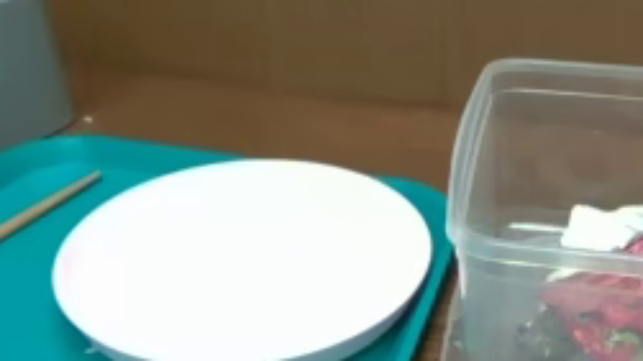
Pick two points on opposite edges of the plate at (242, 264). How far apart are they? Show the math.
Real size ≈ 17.7 cm
Edge pixels: (55, 273), (423, 273)
Size in pixels = 423 - 55 = 368 px
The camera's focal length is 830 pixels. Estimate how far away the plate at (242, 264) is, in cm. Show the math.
Depth = focal length · real size / size in pixels = 830 · 17.7 / 368 = 39.9 cm
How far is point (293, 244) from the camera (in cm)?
45.3
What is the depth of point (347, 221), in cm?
46.8
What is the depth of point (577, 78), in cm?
43.5
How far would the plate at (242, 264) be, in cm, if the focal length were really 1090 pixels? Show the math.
Depth = focal length · real size / size in pixels = 1090 · 17.7 / 368 = 52.4 cm
